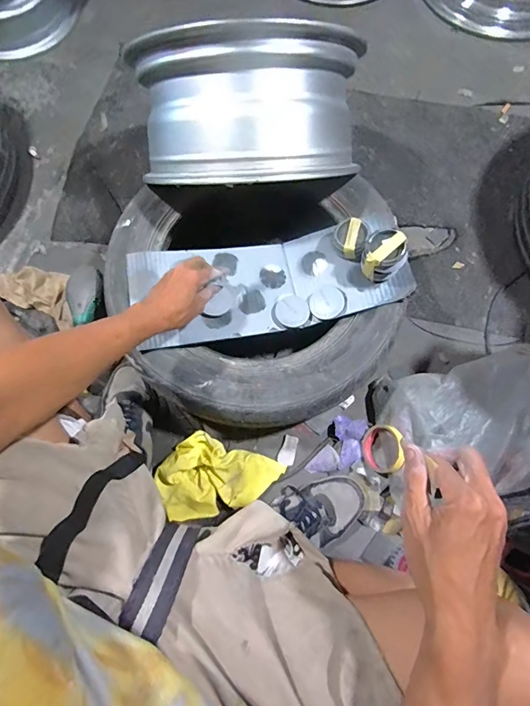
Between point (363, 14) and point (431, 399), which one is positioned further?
point (363, 14)

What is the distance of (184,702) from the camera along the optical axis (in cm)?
27.4

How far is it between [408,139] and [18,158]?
3.063ft

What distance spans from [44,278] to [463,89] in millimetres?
1111

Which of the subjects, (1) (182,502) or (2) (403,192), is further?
(2) (403,192)

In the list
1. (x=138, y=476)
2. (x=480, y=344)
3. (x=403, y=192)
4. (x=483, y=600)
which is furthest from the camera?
(x=403, y=192)

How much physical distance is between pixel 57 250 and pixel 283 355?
0.607 m

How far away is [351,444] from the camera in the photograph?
74.5 centimetres

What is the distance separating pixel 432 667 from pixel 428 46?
1306 mm

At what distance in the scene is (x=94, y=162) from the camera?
36.07 inches

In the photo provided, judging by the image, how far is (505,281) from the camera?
2.805ft

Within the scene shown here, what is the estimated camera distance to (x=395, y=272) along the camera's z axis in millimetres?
631

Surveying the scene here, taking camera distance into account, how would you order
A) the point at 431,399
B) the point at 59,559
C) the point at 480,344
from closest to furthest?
1. the point at 59,559
2. the point at 431,399
3. the point at 480,344

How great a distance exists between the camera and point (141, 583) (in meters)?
0.342

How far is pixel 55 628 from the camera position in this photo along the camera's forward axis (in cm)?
25.3

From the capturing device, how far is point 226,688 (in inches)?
13.10

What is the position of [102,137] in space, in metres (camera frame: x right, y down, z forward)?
(-0.405, -0.538, 0.946)

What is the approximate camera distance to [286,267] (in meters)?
0.692

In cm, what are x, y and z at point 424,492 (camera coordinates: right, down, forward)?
(14.1, 12.3, 33.5)

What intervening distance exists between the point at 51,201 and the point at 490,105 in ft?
3.604

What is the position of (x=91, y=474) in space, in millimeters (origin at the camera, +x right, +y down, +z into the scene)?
(-189, 132, 414)

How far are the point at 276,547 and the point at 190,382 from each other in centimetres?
27.2

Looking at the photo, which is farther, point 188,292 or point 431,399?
point 431,399
